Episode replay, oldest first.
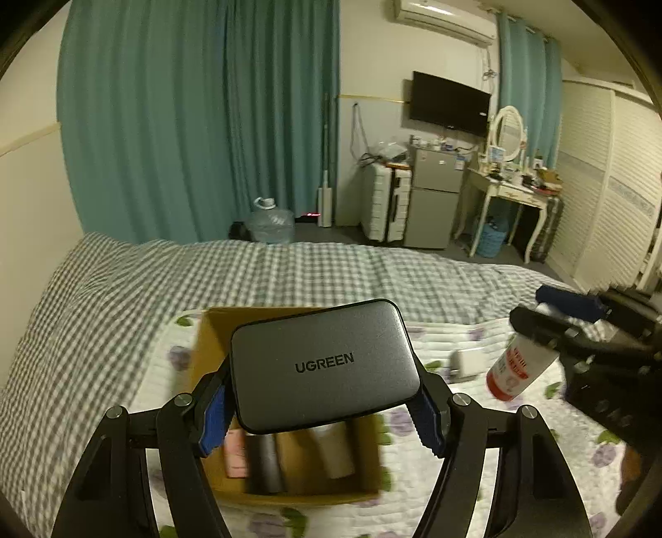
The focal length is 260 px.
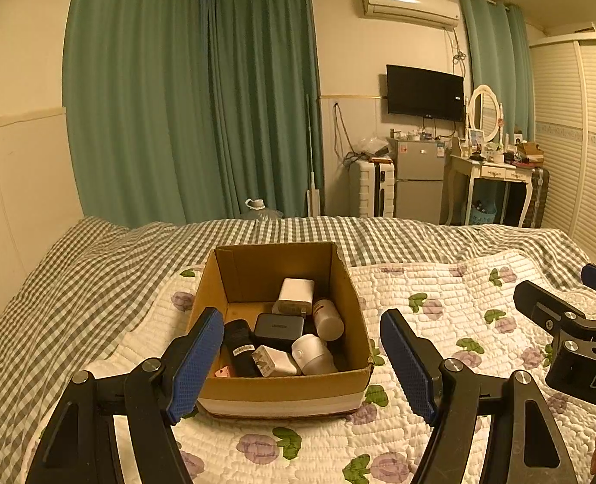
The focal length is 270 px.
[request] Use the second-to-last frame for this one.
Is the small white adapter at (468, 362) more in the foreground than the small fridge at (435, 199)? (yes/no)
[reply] yes
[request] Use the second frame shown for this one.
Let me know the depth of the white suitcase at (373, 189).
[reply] ~1.796 m
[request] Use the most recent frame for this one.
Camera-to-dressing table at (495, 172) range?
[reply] ~1.581 m
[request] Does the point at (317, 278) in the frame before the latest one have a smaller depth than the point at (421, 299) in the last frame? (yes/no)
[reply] no
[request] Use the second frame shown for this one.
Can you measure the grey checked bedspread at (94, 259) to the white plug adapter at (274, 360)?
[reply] ~0.461 m
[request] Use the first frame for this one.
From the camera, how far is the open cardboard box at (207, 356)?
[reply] ~0.278 m
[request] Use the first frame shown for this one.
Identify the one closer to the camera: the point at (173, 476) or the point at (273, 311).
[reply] the point at (173, 476)
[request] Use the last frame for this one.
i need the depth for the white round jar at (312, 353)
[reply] ~0.292 m
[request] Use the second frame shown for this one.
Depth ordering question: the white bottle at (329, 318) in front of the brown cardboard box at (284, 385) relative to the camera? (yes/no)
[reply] no
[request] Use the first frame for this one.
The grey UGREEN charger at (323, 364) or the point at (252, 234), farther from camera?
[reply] the point at (252, 234)
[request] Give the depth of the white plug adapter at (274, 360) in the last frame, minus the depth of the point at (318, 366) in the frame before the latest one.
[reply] 0.194 m
